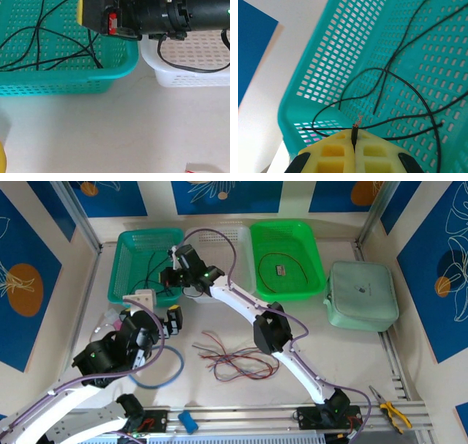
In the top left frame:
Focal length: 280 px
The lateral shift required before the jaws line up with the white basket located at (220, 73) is 9.9 centimeters right.
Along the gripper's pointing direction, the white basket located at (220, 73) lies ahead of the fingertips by 22.1 centimeters.
